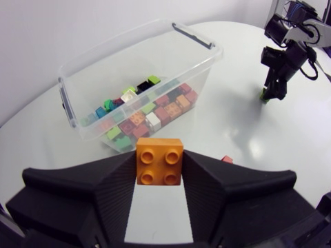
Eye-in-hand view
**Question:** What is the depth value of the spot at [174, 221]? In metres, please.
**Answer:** 0.271 metres

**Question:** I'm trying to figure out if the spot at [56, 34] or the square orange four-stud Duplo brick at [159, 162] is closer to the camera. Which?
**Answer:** the square orange four-stud Duplo brick at [159, 162]

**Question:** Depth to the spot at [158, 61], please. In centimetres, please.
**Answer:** 40.2 centimetres

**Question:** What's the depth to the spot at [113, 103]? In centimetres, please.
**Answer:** 36.7 centimetres

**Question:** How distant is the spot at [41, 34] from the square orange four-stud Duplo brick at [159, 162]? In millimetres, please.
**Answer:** 521 millimetres

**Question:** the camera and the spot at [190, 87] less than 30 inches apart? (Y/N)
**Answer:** Y

